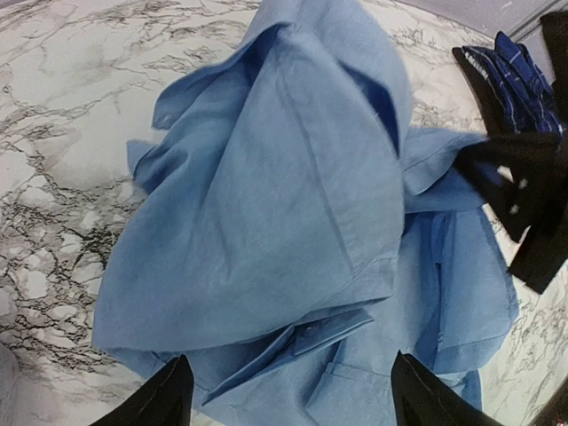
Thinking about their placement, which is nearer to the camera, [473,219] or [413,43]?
[473,219]

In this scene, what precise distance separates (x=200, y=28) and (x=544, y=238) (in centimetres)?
33.2

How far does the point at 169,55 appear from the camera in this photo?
9.35 inches

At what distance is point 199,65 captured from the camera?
0.245m

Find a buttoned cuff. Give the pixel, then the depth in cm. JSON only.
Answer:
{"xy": [334, 334], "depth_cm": 16.1}

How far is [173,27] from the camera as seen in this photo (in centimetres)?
24.6

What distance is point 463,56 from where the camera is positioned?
368mm

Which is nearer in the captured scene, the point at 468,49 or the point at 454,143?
the point at 454,143

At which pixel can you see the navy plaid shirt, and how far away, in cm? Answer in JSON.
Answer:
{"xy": [515, 71], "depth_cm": 33.3}

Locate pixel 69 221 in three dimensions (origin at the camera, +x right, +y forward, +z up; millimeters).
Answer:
(-166, 185, -2)

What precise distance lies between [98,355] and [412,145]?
10.14 inches

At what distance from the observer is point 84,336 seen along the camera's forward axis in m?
0.171

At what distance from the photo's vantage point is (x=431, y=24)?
39.3 centimetres

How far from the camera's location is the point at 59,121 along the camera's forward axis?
0.639 ft

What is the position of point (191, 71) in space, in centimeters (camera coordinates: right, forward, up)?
(-9.0, 24.1, 13.4)

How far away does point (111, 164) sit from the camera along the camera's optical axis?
20.4 cm

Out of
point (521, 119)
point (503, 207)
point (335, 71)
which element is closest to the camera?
point (335, 71)
